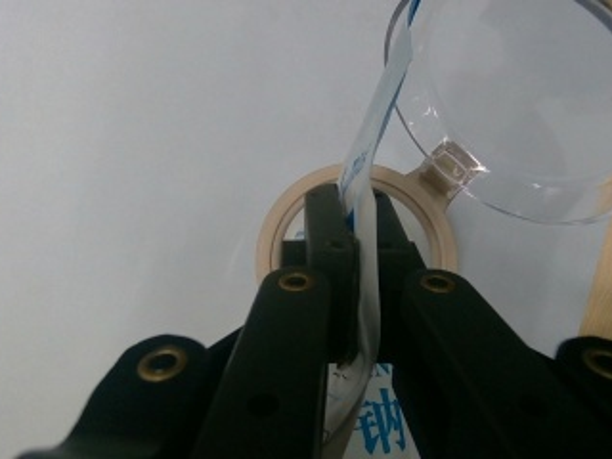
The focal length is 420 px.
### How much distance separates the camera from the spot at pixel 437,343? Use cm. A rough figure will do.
6 cm.

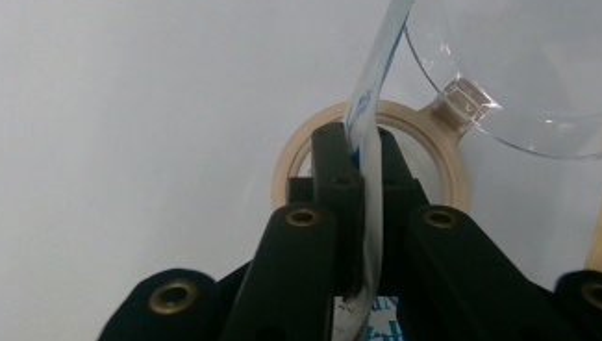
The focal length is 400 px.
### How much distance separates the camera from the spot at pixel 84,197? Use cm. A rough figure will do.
28 cm.

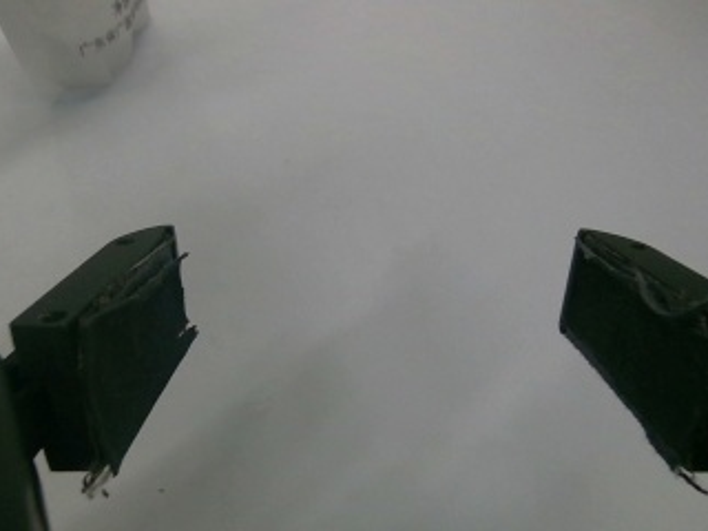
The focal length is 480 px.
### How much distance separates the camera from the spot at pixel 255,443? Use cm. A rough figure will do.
14 cm.

